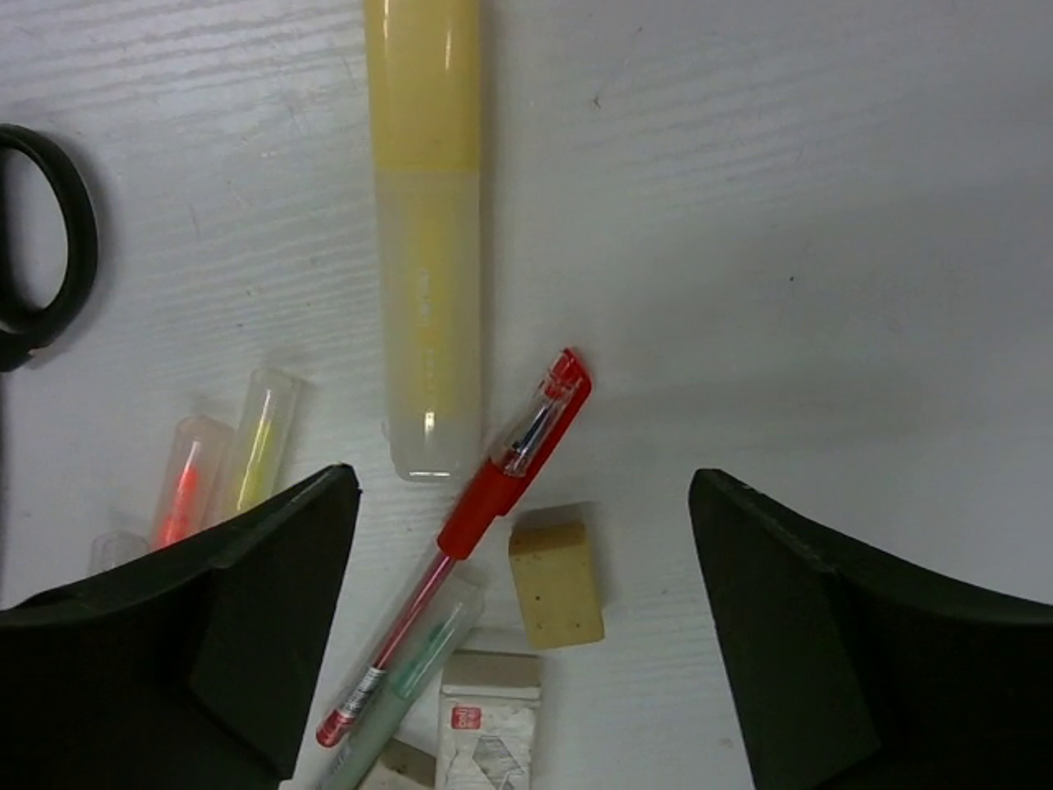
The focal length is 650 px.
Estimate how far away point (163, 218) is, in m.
0.157
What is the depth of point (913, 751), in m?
0.067
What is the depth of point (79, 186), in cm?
15.1
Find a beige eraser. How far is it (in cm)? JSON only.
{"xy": [550, 558], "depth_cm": 17.3}
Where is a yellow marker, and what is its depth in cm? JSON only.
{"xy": [422, 41], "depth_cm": 12.9}
